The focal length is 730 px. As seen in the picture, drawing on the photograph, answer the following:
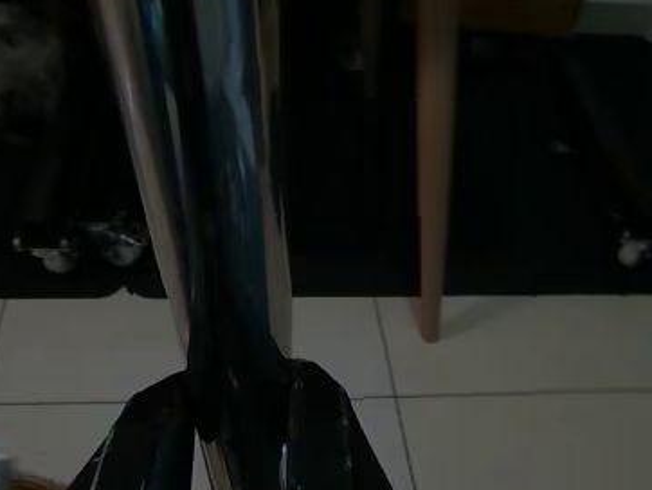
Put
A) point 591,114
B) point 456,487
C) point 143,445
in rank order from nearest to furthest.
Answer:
point 143,445 < point 456,487 < point 591,114

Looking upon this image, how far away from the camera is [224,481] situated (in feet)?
0.335

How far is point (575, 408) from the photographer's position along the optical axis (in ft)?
3.053

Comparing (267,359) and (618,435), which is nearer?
(267,359)

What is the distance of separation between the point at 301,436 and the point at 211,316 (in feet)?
0.060

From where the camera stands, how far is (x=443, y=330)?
1.009m

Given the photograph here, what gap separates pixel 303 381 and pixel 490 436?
84.9 cm

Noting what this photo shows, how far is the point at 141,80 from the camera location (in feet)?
0.251

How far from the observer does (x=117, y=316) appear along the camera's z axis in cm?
97.1

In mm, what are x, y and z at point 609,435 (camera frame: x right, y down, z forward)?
(355, 239, 906)

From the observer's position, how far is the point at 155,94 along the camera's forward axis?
7.7 cm

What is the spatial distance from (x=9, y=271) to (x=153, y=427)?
101.2cm

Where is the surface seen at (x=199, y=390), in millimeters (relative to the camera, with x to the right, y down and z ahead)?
(-17, 19, 95)

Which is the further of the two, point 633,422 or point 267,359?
point 633,422

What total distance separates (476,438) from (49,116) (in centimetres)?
89.1

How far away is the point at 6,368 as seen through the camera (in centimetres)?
89.4

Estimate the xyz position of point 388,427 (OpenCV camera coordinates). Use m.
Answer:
(0.075, 0.226, 0.884)

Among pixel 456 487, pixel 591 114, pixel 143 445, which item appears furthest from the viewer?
pixel 591 114

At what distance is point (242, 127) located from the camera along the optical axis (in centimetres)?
7.9

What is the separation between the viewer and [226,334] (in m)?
0.090

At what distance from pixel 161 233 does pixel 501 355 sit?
0.946 meters

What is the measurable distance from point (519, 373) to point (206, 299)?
0.932m
